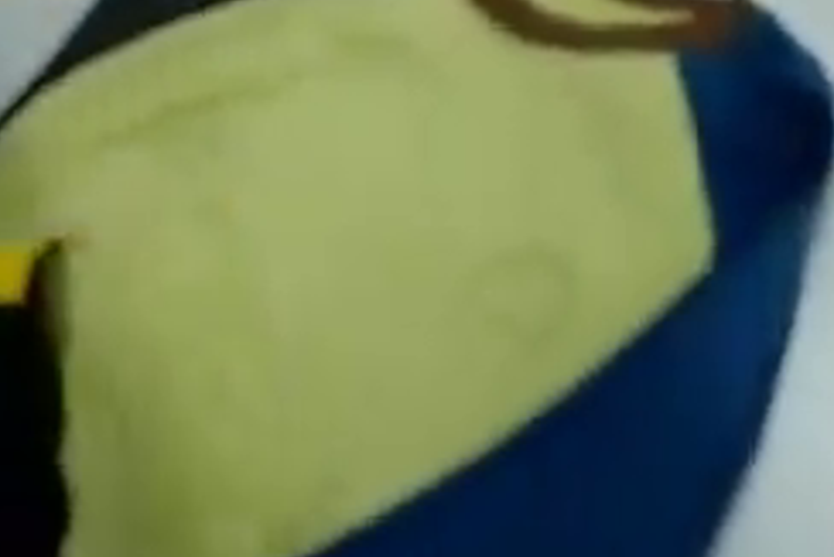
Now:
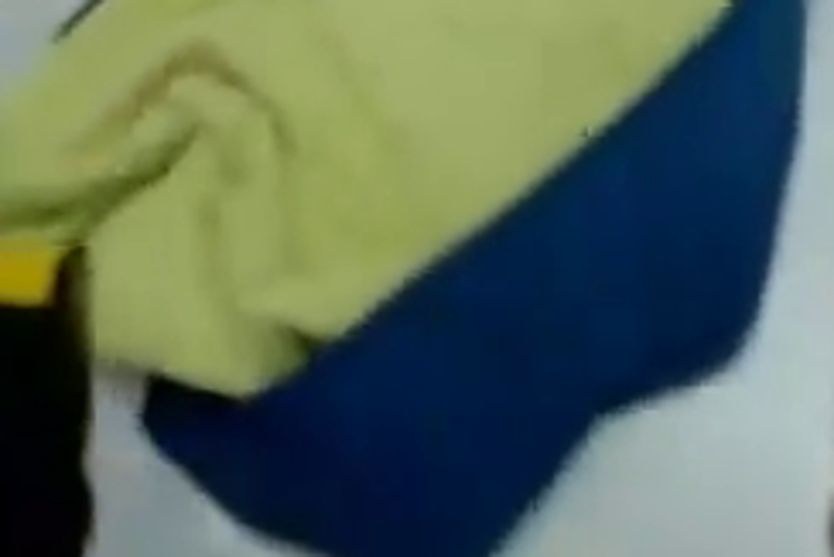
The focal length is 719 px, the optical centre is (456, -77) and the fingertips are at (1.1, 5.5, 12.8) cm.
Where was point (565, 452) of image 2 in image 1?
out of view
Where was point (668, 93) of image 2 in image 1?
[638, 360]
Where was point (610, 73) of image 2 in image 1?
[573, 319]
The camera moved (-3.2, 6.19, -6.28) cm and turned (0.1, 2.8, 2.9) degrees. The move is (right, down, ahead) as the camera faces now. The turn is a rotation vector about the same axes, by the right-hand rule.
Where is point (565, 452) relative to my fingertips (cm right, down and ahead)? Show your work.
Same point in image 1: out of view, so can't triangulate
Depth by eye ≈ 14.5 cm
Right of the camera ≈ 2.8 cm
Down from the camera ≈ 13.5 cm
From the fingertips = (right, down, depth) − fingertips = (2.8, 13.5, 14.5) − (1.1, 5.5, 12.8) = (1.7, 8.0, 1.7) cm
Would the fingertips close on that exact spot? no
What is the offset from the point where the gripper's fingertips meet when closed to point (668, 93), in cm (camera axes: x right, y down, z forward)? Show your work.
Same point in image 1: (638, 360)
Lens distortion: too large to triangulate
Depth by eye ≈ 21.8 cm
Right of the camera ≈ 6.8 cm
Down from the camera ≈ 5.5 cm
From the fingertips = (right, down, depth) − fingertips = (6.8, 5.5, 21.8) − (1.1, 5.5, 12.8) = (5.7, 0.0, 9.0) cm
Would the fingertips close on that exact spot? no
